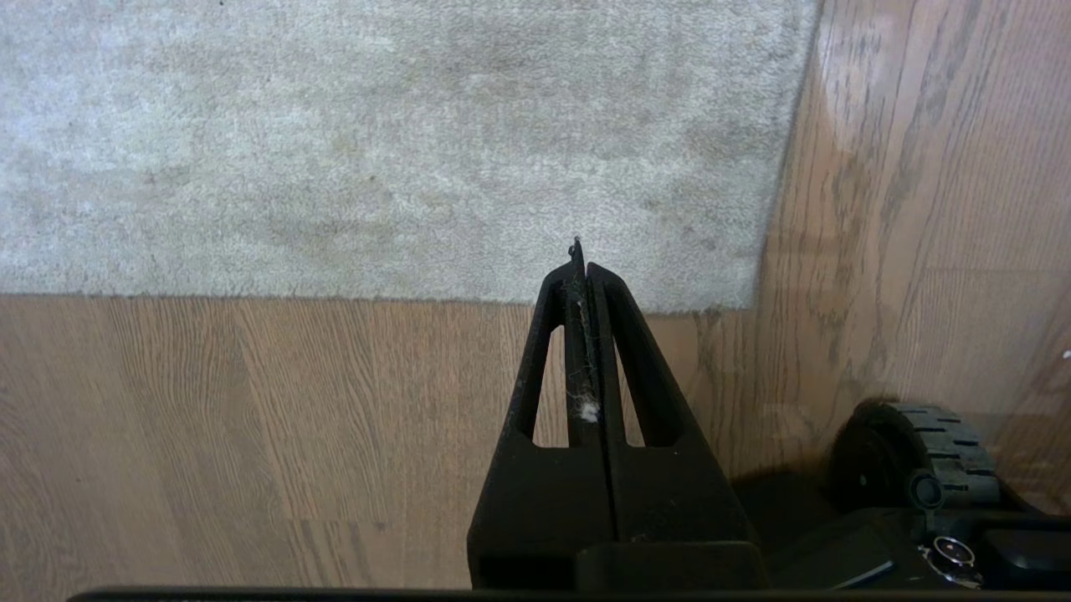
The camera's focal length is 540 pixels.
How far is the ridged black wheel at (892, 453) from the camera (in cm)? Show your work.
True size ≈ 13.7 cm
Edges: (831, 455), (985, 452)
Apparent size = √((985 − 831)² + (455 − 452)²) = 154 px
Depth = focal length × true size ÷ apparent size = 540 × 13.7 ÷ 154 = 48.0 cm
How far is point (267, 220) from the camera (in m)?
0.466
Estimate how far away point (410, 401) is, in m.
0.551
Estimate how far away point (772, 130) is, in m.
0.420
